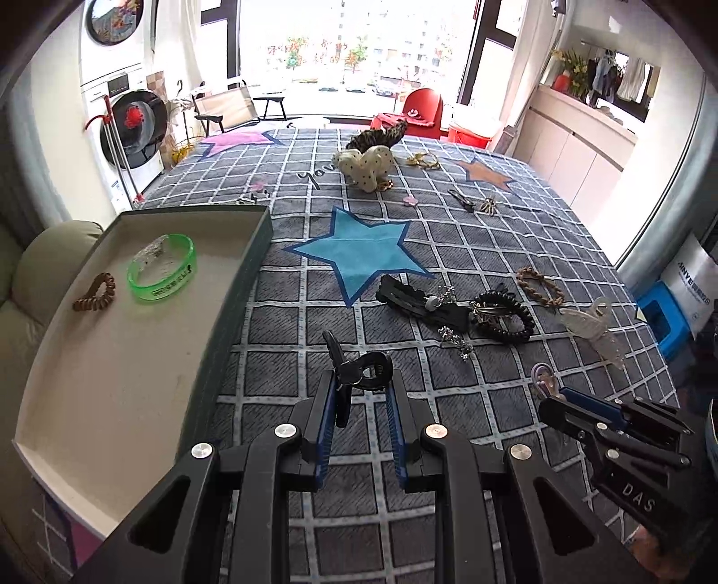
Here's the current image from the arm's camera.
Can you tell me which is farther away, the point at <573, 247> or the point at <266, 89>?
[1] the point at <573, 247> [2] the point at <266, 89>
2
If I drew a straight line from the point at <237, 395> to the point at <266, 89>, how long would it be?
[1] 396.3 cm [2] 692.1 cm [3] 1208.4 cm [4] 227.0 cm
4
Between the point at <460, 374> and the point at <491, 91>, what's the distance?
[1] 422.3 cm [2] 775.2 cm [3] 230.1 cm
3
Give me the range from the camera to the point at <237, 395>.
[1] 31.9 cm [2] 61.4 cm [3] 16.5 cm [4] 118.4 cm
3
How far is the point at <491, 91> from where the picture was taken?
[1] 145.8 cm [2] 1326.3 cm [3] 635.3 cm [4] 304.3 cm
1
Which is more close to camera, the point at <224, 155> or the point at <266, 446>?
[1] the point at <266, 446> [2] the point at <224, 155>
1
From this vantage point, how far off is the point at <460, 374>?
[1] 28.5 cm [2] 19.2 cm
2
